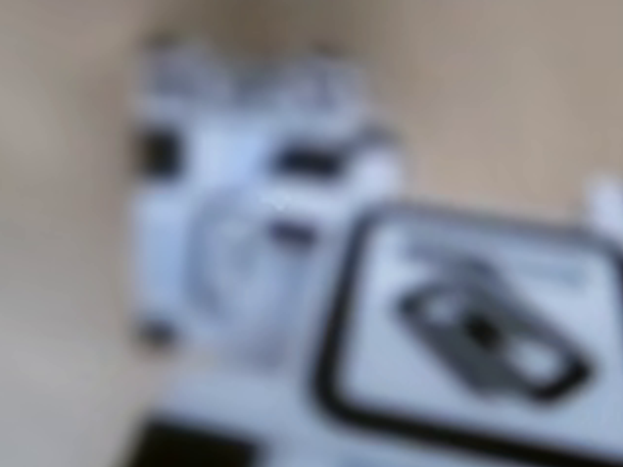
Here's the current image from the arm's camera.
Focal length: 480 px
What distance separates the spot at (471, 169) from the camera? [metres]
0.161
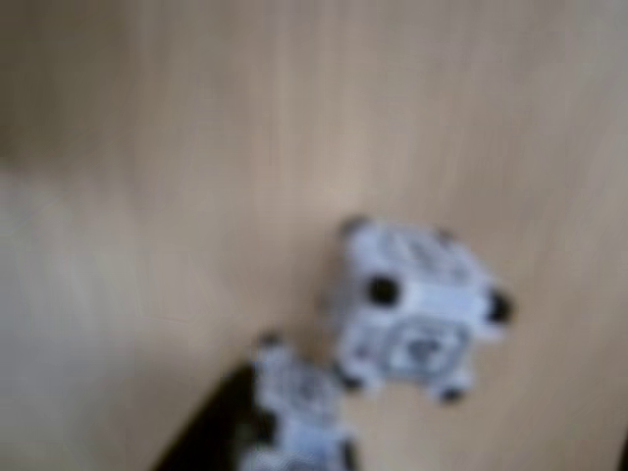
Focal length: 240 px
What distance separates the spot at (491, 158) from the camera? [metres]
0.123
